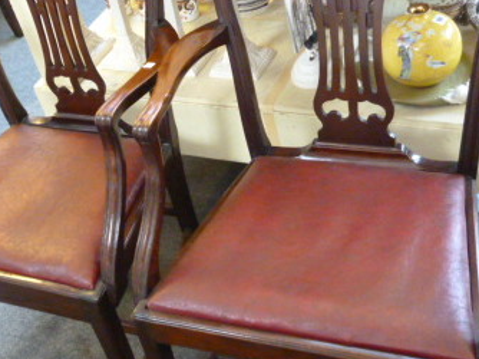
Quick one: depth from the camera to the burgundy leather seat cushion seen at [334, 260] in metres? roughly 1.83 meters
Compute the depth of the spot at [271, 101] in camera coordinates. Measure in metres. roughly 2.28 meters
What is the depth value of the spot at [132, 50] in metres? roughly 2.49 meters
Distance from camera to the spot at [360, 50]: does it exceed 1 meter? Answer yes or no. yes
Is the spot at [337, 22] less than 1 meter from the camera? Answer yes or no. no
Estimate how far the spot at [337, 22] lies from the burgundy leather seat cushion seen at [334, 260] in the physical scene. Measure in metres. roughly 0.43 meters
